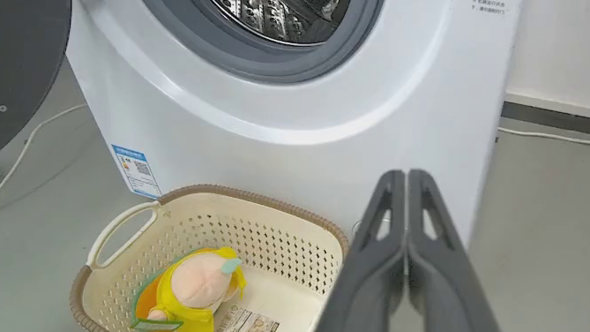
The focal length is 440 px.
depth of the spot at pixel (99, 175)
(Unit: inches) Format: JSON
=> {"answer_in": 39.3}
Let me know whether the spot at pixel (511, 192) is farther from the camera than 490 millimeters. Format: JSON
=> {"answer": true}
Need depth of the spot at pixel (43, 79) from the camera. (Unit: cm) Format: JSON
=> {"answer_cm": 62.8}
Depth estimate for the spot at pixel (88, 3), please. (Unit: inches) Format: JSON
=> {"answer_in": 25.6}
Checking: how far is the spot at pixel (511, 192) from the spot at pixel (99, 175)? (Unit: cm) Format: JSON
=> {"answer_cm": 84.4}
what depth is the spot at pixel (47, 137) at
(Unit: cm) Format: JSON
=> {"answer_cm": 113.3}
